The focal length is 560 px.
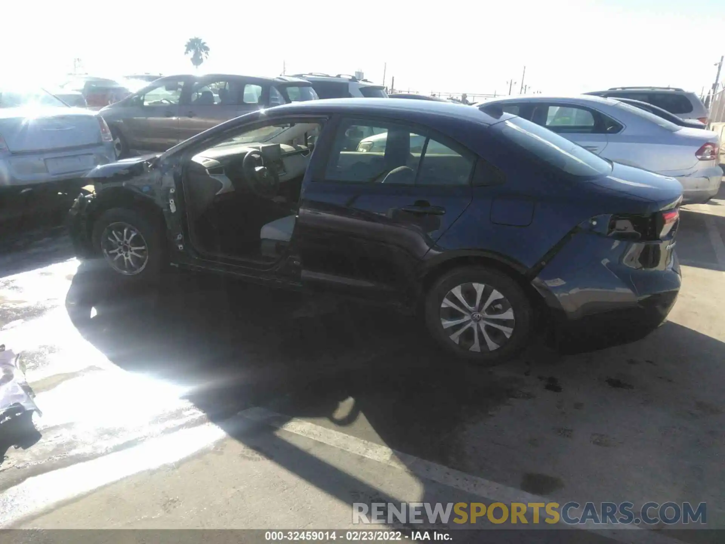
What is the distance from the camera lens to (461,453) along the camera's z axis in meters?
2.82

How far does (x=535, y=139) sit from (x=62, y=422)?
3.26 meters

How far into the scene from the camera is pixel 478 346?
11.6 ft

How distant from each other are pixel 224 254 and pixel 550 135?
2573 millimetres

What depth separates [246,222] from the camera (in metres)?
4.80

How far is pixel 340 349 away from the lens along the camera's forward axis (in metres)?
3.87

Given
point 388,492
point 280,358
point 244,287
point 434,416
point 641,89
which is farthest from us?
point 641,89

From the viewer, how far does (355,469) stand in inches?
106

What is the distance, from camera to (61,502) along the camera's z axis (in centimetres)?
248

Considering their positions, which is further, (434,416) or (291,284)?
(291,284)

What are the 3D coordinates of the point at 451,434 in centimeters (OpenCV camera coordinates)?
(47, 85, 295)

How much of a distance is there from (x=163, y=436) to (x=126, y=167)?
2573 mm

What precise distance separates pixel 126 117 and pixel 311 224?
335 inches

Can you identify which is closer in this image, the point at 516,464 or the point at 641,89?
the point at 516,464

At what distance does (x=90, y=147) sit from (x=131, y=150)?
171 inches

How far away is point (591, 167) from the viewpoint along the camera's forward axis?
3.58m

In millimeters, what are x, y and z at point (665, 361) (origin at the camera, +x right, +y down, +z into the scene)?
(1995, 589, 3723)

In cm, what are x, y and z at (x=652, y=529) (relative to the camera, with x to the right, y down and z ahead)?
(121, 108, 236)

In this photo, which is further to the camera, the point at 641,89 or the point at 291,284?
the point at 641,89

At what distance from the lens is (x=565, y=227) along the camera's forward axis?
318 cm

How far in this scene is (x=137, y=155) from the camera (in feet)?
36.0

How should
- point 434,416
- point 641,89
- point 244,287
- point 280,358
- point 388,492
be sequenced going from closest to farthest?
point 388,492 → point 434,416 → point 280,358 → point 244,287 → point 641,89

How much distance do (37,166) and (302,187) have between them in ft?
13.9
